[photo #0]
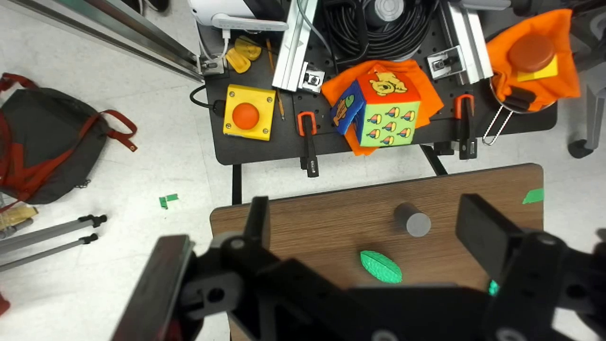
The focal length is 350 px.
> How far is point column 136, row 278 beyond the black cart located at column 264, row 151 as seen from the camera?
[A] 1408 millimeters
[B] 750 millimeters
B
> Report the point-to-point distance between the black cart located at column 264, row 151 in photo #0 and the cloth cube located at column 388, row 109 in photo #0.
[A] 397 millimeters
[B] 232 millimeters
B
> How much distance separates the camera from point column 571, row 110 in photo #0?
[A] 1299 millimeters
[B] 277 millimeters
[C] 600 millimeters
A
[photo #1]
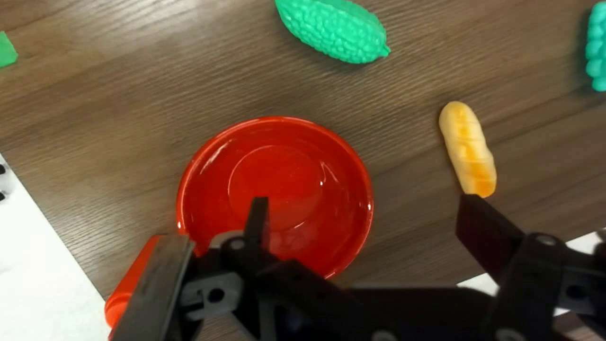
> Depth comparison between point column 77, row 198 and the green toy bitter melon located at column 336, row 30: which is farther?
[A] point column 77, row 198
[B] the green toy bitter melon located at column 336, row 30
A
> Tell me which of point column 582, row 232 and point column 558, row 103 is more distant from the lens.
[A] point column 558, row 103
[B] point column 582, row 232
B
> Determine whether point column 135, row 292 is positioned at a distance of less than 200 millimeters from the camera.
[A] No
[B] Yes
B
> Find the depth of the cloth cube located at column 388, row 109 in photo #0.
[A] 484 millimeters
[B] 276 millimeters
A
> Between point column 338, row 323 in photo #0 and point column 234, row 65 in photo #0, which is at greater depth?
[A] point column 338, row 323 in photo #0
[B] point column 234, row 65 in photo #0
B
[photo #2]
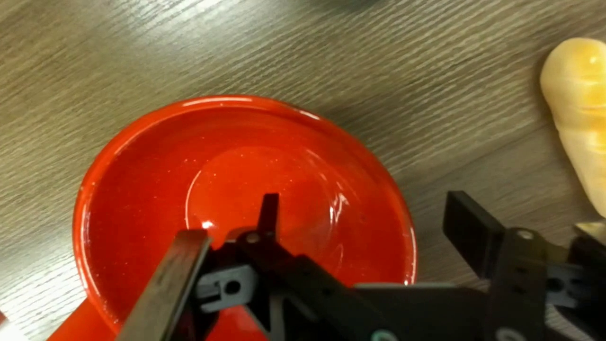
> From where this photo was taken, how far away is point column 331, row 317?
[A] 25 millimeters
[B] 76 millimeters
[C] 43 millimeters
B
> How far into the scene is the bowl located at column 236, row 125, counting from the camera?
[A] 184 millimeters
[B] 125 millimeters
A
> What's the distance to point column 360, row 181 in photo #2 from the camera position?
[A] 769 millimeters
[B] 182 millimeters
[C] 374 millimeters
B
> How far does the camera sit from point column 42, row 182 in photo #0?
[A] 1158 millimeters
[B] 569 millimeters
A
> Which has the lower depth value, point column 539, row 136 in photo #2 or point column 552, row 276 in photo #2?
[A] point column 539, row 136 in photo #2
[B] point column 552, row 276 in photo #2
B
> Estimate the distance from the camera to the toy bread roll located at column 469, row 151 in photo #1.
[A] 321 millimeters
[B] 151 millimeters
A
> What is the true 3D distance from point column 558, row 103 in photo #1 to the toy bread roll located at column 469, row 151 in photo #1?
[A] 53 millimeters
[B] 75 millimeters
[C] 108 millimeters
C
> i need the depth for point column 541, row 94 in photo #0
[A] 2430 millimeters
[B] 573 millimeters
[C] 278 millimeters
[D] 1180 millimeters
B
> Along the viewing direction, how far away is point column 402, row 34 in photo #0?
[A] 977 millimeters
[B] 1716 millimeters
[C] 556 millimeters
C
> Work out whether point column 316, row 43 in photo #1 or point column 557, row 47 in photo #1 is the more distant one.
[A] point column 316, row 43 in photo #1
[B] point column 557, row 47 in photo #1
B
